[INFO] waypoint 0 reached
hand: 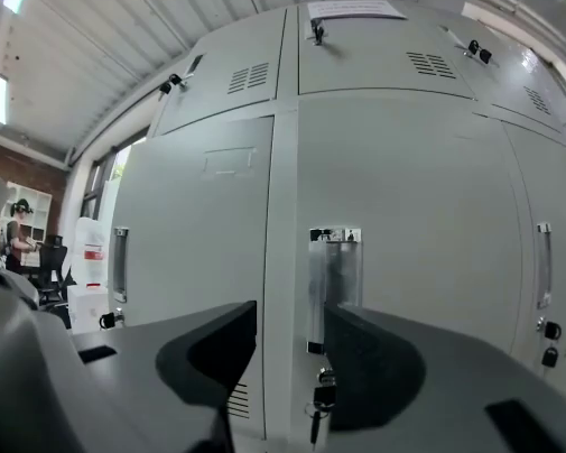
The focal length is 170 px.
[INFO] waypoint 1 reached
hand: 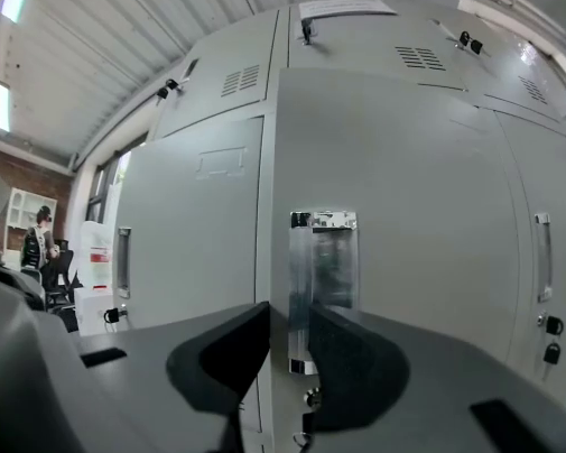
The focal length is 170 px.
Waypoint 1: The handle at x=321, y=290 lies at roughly 10.9 centimeters from the camera.
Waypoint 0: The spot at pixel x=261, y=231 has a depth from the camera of 16.6 centimeters.
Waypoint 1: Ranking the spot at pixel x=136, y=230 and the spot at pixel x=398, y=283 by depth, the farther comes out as the spot at pixel x=136, y=230.
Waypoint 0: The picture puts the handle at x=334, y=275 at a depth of 13.8 centimeters.
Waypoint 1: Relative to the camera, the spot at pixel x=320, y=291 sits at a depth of 10.8 centimeters.
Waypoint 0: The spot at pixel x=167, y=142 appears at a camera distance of 22.5 centimeters.
